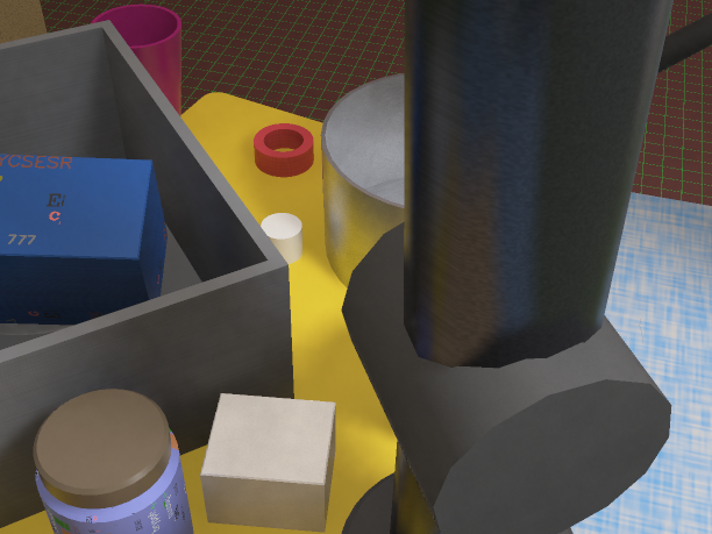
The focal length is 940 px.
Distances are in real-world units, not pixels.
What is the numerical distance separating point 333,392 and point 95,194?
0.190 metres

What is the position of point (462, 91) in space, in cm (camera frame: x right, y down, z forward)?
(2.8, -4.7, 25.0)

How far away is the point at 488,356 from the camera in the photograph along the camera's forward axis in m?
0.313

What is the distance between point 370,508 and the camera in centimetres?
48.4

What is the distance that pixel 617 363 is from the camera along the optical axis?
31.8cm

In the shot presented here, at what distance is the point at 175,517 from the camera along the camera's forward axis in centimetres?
46.1

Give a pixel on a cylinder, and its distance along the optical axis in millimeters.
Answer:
(285, 235), 662 millimeters

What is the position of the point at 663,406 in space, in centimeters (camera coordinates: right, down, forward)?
(10.9, 5.0, 33.1)

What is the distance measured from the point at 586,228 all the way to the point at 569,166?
28mm

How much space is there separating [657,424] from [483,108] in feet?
0.499

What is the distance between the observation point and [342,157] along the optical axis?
0.693 metres

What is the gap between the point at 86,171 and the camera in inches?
20.16

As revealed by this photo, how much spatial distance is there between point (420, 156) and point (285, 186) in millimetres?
472

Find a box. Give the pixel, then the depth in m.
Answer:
(35, 236), 0.488 m

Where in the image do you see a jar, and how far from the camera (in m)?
[113,489], 0.419 m

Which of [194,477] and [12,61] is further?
[12,61]

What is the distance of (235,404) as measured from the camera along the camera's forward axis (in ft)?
1.706

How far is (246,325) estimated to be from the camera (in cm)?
50.9
